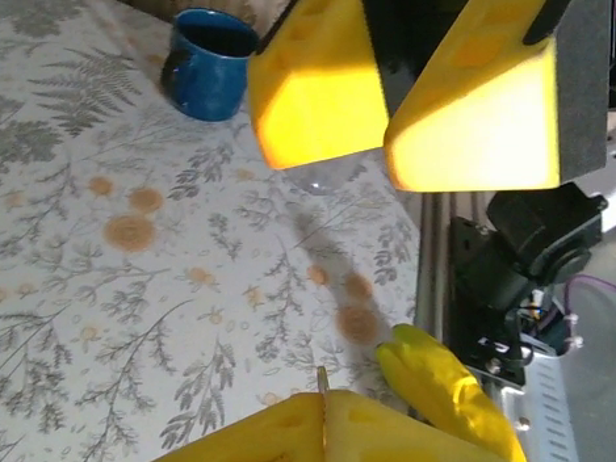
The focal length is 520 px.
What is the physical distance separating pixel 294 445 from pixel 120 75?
552 millimetres

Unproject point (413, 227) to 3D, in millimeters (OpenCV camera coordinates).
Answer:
(112, -3, 548)

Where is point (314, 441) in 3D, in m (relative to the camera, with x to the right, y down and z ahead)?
(0.001, 0.030, 0.073)

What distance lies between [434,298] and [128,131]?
12.98 inches

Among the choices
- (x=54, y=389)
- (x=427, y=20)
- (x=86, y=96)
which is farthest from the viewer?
(x=86, y=96)

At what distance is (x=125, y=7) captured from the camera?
643mm

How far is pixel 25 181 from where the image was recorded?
41.3 centimetres

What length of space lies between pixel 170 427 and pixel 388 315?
0.683ft

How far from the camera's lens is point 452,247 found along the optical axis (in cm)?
51.4

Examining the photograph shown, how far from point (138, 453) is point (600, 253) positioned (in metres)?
0.58

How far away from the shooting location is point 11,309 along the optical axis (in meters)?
0.34

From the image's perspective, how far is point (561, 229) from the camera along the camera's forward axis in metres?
0.37

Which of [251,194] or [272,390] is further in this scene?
[251,194]

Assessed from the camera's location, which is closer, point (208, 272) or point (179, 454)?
point (179, 454)

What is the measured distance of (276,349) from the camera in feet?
1.29

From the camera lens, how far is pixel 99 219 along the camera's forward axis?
41.4cm

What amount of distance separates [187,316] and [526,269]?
0.879 ft

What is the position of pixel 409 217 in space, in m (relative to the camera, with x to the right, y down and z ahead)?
(0.110, -0.015, 0.559)

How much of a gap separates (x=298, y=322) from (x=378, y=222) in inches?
6.53

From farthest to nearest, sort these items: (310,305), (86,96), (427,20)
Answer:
1. (86,96)
2. (310,305)
3. (427,20)

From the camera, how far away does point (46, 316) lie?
0.35 meters

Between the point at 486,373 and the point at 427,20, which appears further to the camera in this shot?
the point at 486,373

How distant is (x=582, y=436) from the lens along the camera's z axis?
424mm
